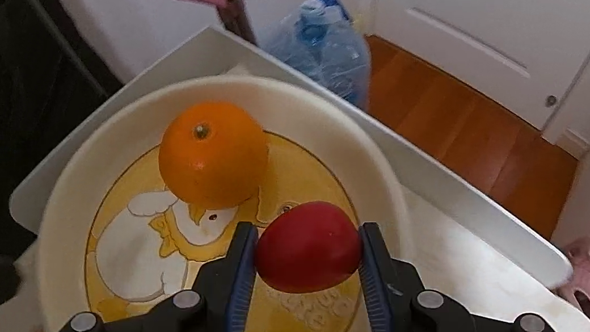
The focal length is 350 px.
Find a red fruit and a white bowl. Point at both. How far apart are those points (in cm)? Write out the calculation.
Red fruit: at (308, 251), depth: about 10.8 cm
White bowl: at (292, 113), depth: about 19.4 cm
Difference in the image plane: about 5.2 cm
Depth difference = 19.4 - 10.8 = 8.6 cm
Distance = sqrt(difference in the image plane^2 + depth difference^2) = sqrt(5.2^2 + 8.6^2) = 10.0 cm
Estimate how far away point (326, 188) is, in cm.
18.9
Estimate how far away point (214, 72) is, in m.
0.248
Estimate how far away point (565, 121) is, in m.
0.915
